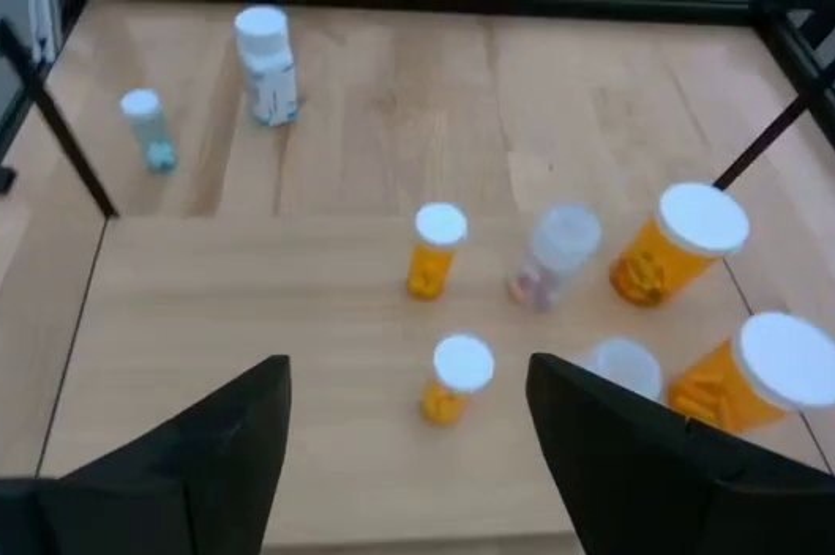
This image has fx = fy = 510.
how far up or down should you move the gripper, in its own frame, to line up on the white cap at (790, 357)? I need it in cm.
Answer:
5 centimeters down.
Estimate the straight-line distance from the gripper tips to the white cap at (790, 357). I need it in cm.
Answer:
21 centimeters.
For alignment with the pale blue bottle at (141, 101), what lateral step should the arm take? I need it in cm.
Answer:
17 centimeters left.
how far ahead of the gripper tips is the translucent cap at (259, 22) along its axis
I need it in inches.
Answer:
13 inches.
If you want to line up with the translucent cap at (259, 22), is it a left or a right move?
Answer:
Left.
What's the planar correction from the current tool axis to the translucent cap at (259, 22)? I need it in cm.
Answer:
9 centimeters left, 11 centimeters up.
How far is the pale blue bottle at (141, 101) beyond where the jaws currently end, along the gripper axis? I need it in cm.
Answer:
30 centimeters.
